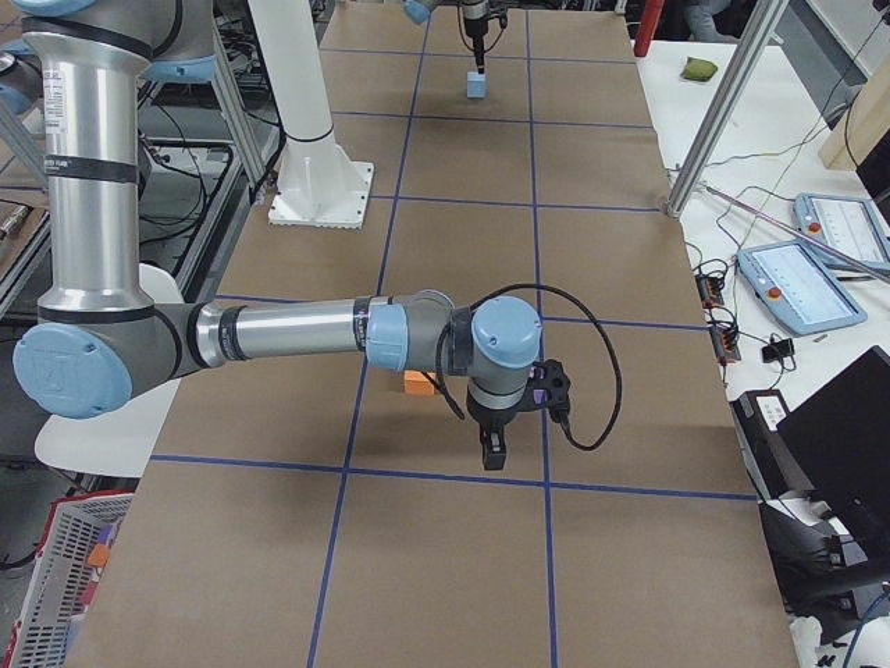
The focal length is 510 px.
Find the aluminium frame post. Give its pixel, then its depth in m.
(761, 22), 1.014 m
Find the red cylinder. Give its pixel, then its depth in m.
(648, 21), 2.028 m
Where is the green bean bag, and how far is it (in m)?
(697, 68), 2.016 m
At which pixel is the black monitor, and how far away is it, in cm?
(826, 547), 98.5 cm
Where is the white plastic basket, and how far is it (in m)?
(61, 572), 1.565 m
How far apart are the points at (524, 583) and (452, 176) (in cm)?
110.5
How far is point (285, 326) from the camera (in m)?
0.704
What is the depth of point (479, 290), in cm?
128.7
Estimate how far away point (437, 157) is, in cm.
158.2
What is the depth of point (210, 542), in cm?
94.0
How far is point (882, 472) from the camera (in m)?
0.807
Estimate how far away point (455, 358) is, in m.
0.566
